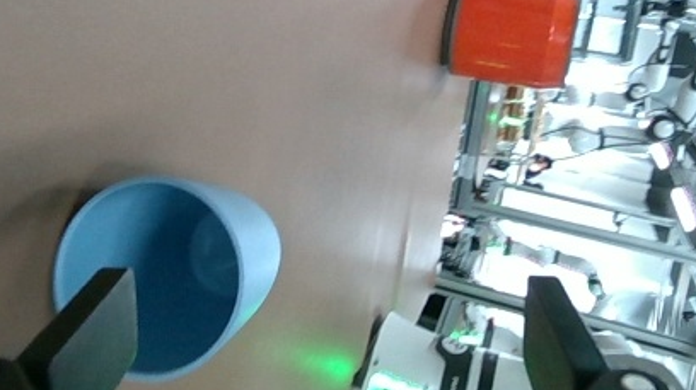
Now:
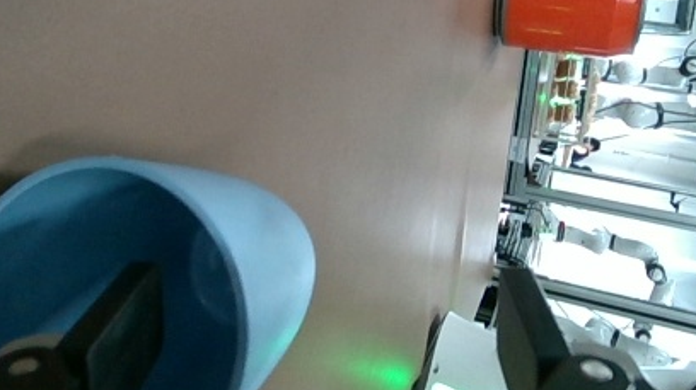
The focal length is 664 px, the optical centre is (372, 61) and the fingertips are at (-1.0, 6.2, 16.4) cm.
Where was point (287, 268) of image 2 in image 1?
[264, 254]
